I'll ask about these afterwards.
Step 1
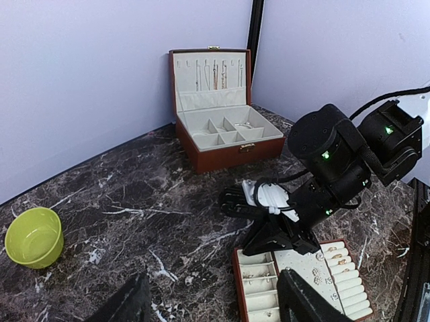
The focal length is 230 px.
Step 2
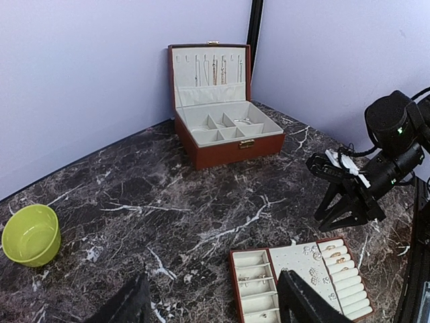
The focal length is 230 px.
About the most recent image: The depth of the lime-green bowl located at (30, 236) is 30.8 centimetres.
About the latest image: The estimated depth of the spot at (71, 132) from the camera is 47.1 centimetres.
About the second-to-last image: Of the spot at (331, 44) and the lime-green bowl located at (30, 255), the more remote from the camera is the spot at (331, 44).
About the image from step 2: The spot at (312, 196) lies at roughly 46.0 centimetres from the camera.
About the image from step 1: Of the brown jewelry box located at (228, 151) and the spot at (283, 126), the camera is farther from the spot at (283, 126).
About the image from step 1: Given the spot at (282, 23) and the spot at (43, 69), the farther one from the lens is the spot at (282, 23).
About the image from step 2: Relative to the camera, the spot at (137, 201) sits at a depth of 41.7 centimetres.
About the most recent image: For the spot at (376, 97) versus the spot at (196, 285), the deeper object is the spot at (376, 97).
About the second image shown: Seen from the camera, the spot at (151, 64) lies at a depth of 54.7 centimetres.
